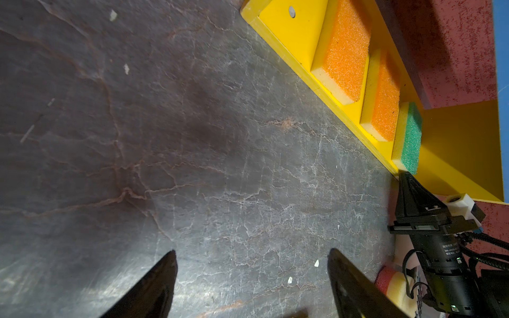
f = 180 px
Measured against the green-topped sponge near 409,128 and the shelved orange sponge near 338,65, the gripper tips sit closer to the shelved orange sponge.
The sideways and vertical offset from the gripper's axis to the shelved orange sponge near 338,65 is 0.094 m right and 0.084 m up.
